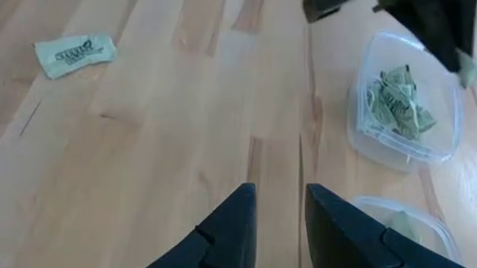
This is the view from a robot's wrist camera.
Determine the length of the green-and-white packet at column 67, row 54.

approx. 0.060 metres

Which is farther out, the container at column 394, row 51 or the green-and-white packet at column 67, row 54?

the container

